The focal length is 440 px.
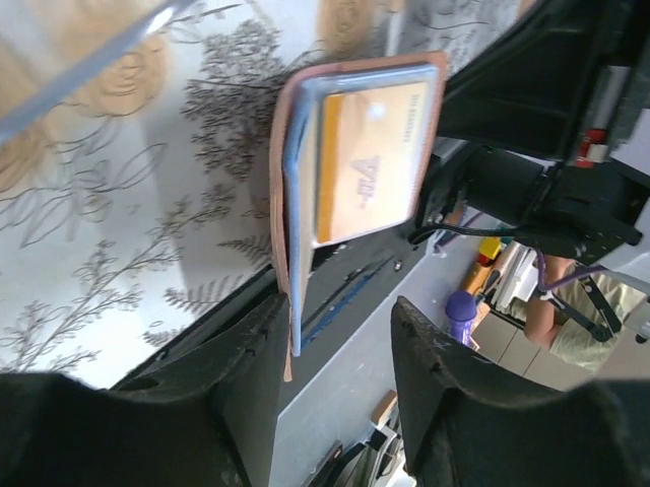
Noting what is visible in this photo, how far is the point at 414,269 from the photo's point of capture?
1.447ft

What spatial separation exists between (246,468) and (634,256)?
0.362m

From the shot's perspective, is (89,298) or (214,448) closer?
(214,448)

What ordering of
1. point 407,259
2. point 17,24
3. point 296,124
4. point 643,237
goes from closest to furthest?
point 17,24 → point 296,124 → point 643,237 → point 407,259

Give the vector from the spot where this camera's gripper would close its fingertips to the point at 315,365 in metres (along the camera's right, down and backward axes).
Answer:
(-0.011, 0.075, -0.191)

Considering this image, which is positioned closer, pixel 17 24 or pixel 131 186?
pixel 17 24

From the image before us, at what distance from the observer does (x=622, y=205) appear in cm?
33.7

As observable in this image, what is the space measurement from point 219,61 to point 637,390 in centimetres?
14.7

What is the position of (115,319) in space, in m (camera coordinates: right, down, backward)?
(-0.076, 0.028, -0.161)

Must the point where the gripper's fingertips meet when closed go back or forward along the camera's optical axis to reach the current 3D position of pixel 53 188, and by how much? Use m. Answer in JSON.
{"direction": "back", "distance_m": 0.027}

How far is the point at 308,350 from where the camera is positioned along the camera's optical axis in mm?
313

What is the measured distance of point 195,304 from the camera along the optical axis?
0.641 feet

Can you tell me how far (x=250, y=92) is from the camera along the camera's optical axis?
6.45 inches

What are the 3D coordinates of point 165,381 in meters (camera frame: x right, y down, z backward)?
(-0.027, 0.023, -0.074)

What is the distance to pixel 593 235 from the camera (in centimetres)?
34.1

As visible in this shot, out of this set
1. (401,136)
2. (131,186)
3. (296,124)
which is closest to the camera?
(131,186)

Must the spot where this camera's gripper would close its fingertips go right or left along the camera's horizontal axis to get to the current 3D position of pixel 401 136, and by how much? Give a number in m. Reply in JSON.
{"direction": "right", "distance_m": 0.034}

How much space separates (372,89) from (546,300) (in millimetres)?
1393

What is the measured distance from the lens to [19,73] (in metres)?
0.104

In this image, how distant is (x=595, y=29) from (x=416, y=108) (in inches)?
3.18

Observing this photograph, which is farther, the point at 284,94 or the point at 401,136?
the point at 401,136

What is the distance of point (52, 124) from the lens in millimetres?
115

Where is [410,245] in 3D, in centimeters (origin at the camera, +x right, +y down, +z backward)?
(7.3, 0.1, -36.9)

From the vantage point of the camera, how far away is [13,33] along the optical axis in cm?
10.0

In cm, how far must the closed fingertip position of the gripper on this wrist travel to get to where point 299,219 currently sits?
6.3

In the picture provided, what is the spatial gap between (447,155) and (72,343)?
1.030 ft

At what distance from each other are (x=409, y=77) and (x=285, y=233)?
0.090 meters
